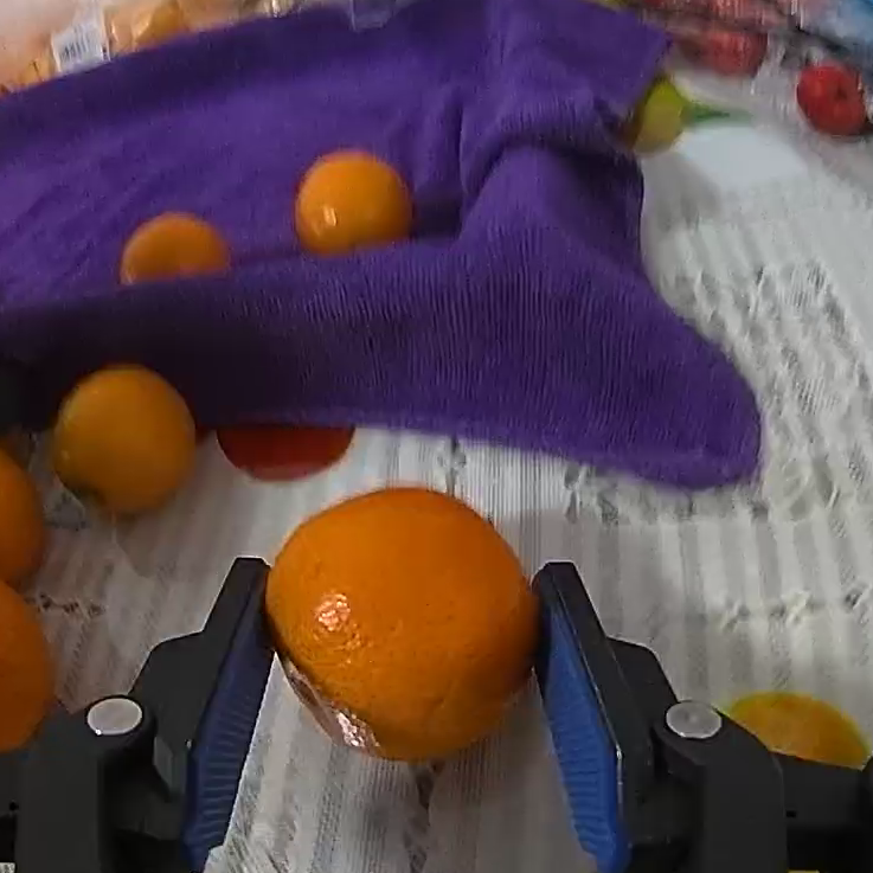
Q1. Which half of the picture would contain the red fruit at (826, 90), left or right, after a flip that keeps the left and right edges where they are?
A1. Right

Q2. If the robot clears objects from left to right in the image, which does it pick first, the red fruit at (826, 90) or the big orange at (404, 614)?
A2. The big orange

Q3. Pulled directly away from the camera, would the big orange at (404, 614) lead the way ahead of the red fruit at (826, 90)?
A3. No

